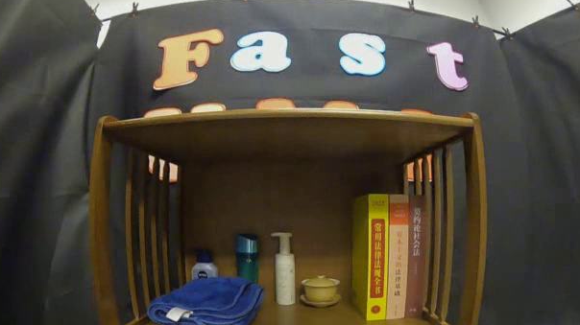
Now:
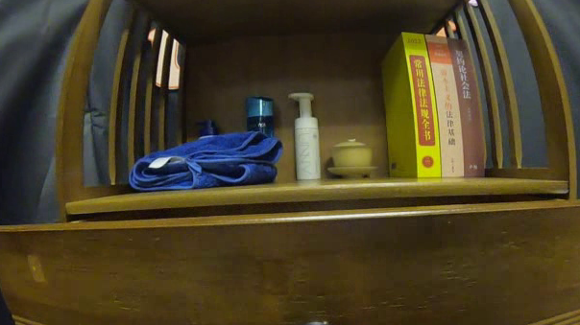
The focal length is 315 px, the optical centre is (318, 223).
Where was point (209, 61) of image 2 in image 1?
[202, 186]
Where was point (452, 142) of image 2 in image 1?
[397, 293]
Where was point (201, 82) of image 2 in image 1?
[195, 206]
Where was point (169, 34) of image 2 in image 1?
[165, 162]
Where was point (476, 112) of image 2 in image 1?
[423, 267]
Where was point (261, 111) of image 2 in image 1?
[248, 249]
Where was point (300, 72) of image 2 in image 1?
[281, 203]
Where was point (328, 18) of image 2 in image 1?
[309, 155]
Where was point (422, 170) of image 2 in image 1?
[371, 315]
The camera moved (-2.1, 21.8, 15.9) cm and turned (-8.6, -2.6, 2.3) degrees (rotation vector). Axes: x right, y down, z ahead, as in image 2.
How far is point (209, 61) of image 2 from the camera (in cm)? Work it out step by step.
Match in image 1: (202, 186)
Lens distortion: too large to triangulate
Depth ~ 63.0 cm
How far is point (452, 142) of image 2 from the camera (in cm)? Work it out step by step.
Match in image 1: (397, 293)
Lens distortion: too large to triangulate
Depth ~ 46.5 cm
